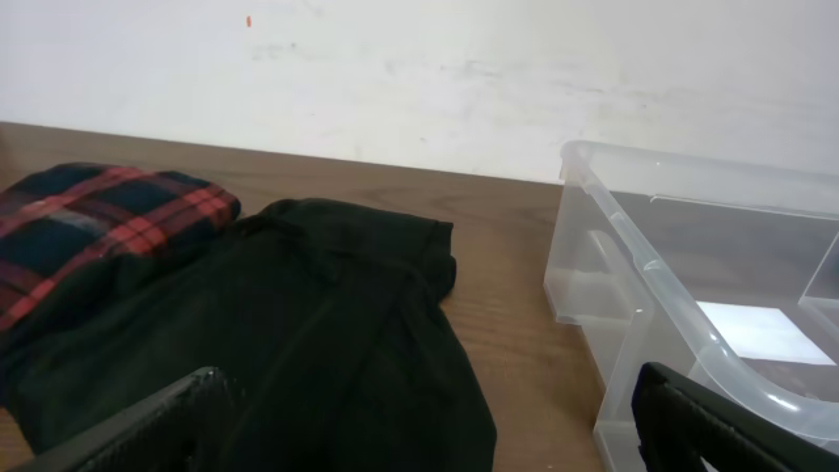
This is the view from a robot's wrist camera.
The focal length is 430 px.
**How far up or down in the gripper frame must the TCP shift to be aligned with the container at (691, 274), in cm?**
down: 14.8 centimeters

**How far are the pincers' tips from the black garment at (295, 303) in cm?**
19.7 centimeters

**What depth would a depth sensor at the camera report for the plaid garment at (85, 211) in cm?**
31.1 centimeters

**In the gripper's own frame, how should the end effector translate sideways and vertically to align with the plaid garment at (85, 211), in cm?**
left: 24.7 centimeters, down: 4.8 centimeters

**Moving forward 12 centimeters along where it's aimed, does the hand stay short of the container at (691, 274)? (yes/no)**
yes

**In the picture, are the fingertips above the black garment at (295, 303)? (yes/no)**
no

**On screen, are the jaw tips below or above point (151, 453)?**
above

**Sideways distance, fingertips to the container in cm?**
right: 27.1 centimeters

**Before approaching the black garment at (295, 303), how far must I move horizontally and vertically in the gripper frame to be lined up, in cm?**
left: 8.1 centimeters, down: 8.7 centimeters

